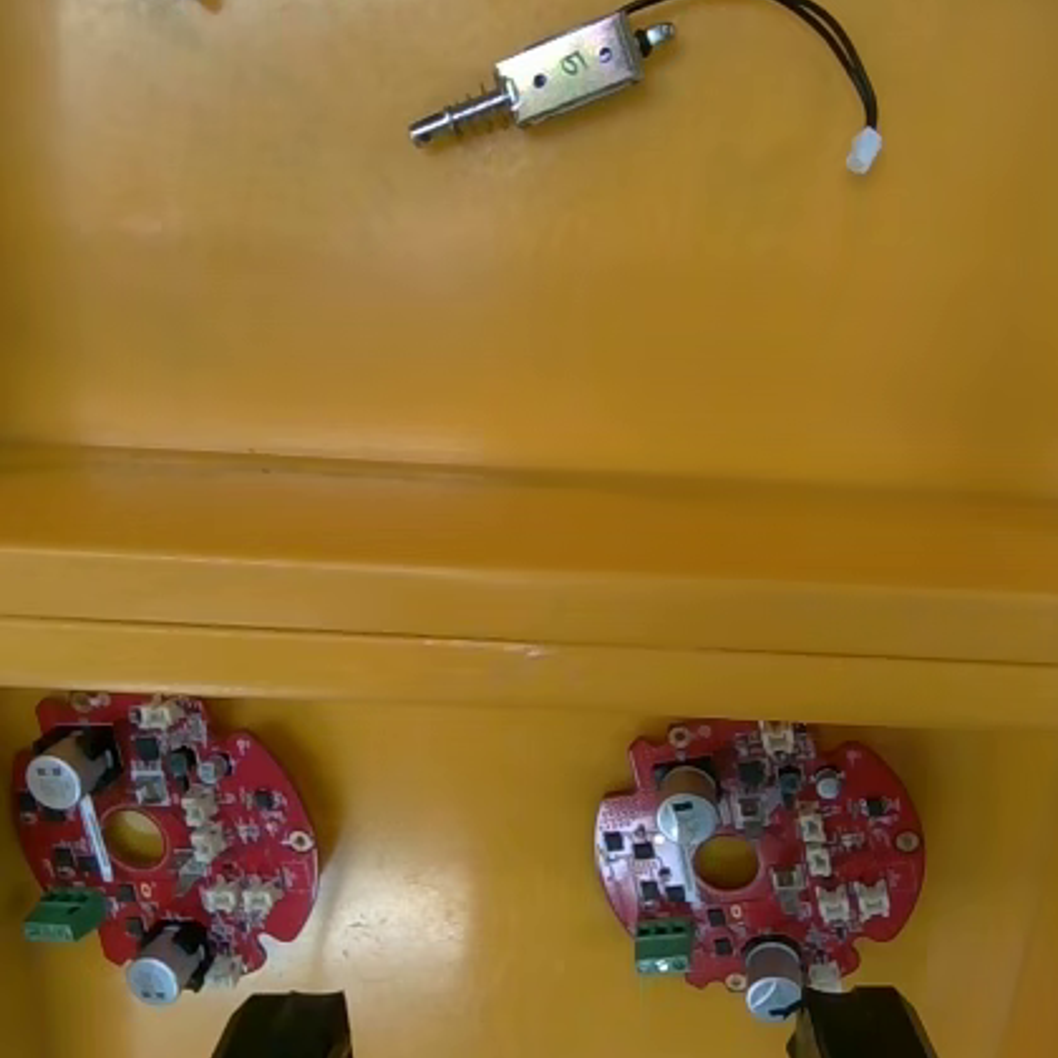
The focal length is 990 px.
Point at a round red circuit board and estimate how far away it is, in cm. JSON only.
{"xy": [756, 865], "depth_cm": 28.4}
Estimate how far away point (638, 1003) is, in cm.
30.4
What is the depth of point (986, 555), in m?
0.217
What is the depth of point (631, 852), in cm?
28.4
